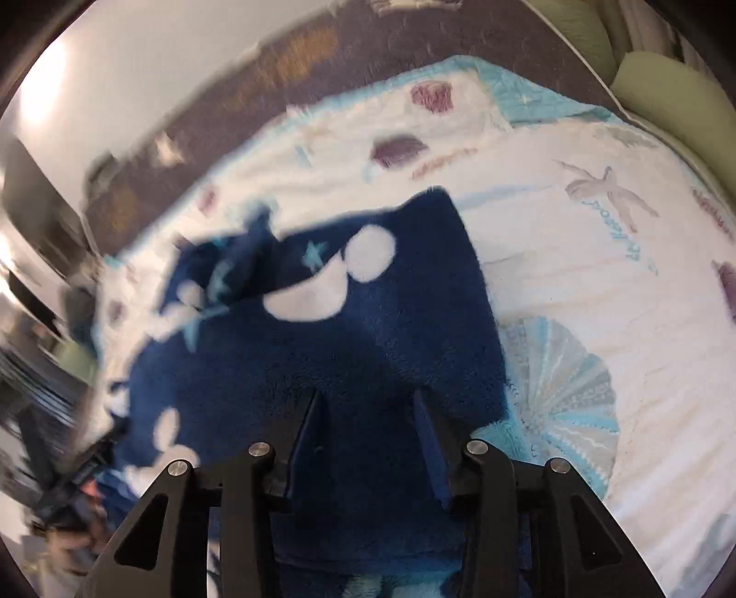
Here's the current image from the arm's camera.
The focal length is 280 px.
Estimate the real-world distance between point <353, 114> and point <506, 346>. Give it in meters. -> Around 0.541 meters
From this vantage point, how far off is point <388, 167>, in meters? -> Around 0.397 meters
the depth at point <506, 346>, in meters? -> Around 0.116 meters
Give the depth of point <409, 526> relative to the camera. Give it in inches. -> Around 3.6 inches
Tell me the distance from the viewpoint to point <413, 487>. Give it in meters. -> Around 0.101 meters
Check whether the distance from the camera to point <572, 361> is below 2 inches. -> No
